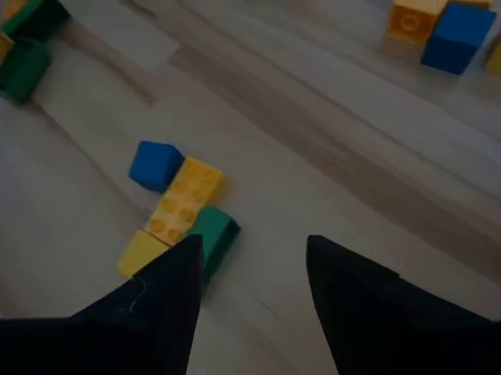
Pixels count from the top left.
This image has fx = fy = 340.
How long is the green block near column 26, row 63 physically? In mm, please.
Answer: ~66mm
Straight-line distance, the blue cube near column 464, row 25 to the yellow brick near column 197, row 186? In mm, please.
Answer: ~209mm
What distance is the yellow brick near column 197, row 186 from the camera at? In mm, please.
Answer: ~243mm
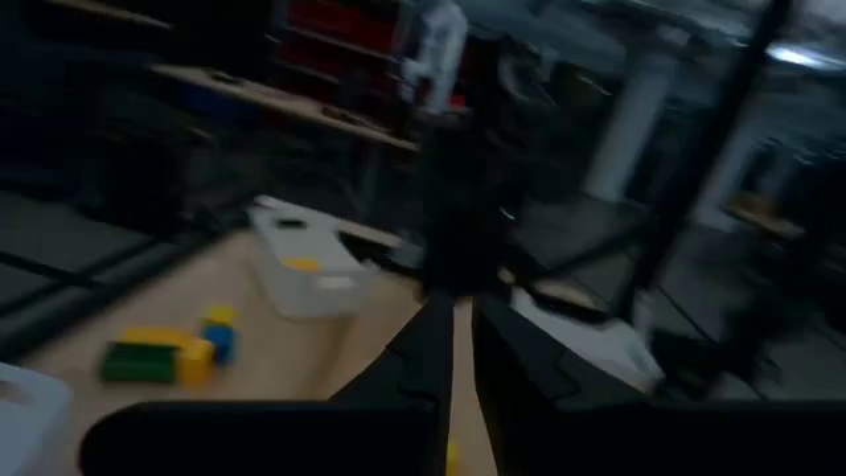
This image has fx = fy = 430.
Straight-line distance, the green block near column 136, row 362 to the blue cube near column 218, row 335? In mm, please.
Answer: ~78mm
What distance is the green block from the camera at? In mm, please.
Answer: ~403mm
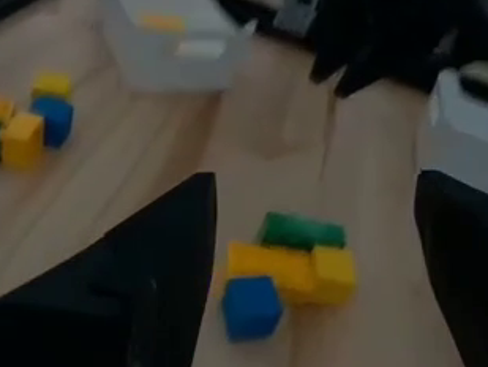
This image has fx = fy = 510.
Straight-line distance, the green block near column 292, row 231 to the blue cube near column 250, row 304? In mm, please.
Answer: ~76mm
What distance is the green block near column 292, row 231 from the camera at? In mm, please.
Answer: ~391mm
